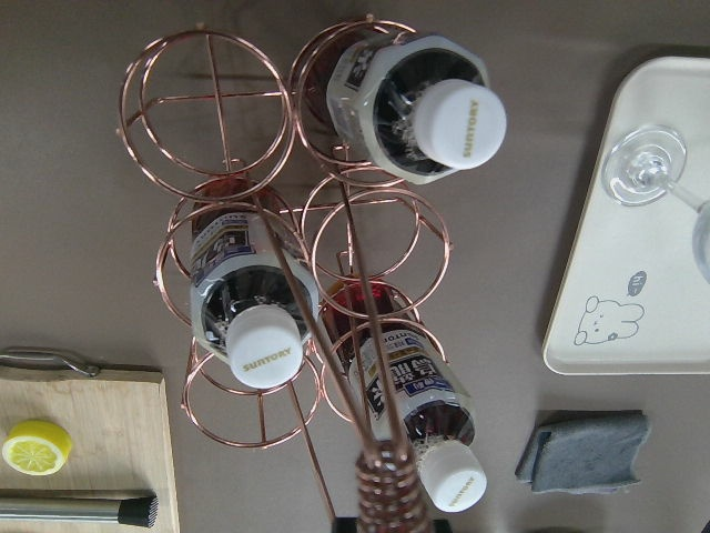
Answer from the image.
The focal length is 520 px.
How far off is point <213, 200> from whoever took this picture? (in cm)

34.8

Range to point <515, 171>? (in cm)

42.6

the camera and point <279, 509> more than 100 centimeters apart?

no

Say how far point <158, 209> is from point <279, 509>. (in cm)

40.8

